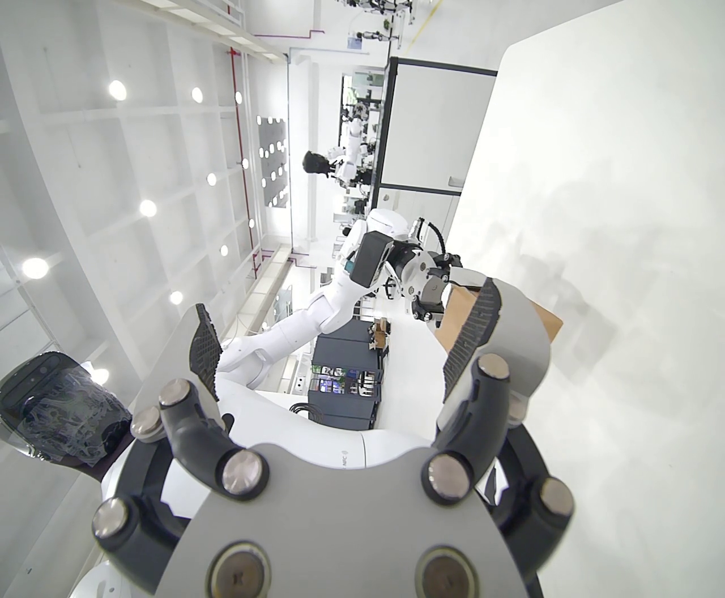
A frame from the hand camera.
Of the spot at 506,312 and the spot at 563,174, nearest the camera position is the spot at 506,312.
Relative to the camera, the spot at 570,255 sits at a depth of 1.1 ft.
The camera's distance to the spot at 194,213 comes out to 14.7 ft.
distance from the spot at 309,235 to the spot at 506,312 is roughly 21.1 ft
Relative to the camera, the spot at 309,235 sits at a depth of 20.7 ft.
